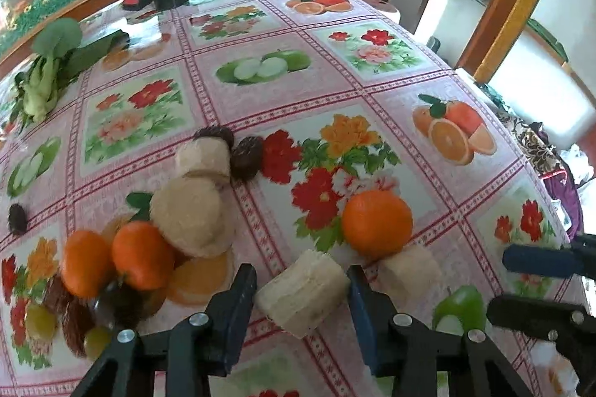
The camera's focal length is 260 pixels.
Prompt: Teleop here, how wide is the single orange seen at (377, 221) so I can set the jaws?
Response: 3.7 cm, roughly.

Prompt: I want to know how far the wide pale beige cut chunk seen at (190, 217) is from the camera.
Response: Maybe 10.8 cm.

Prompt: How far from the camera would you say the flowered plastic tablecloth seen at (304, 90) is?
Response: Somewhere near 18.9 cm.

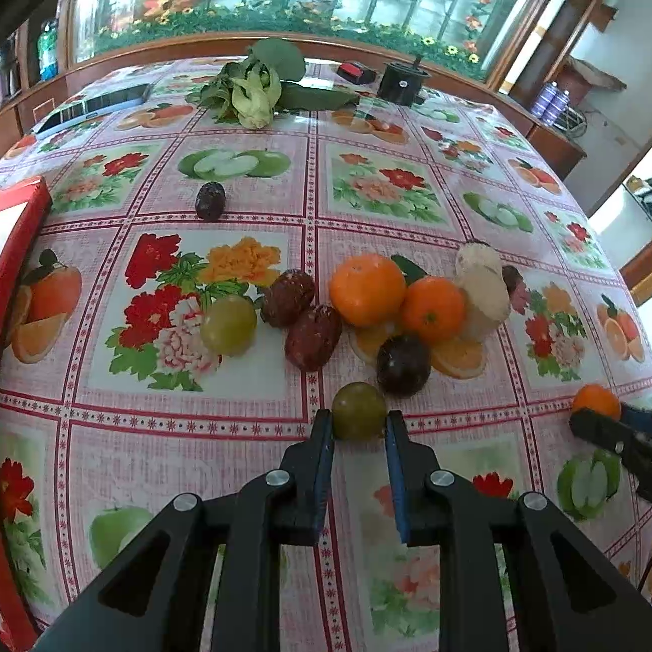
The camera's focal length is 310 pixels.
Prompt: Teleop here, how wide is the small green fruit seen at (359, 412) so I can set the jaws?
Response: 2.1 cm, roughly.

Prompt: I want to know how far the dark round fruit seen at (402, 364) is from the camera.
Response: Maybe 13.1 cm.

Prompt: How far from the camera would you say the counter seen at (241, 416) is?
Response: Somewhere near 11.9 cm.

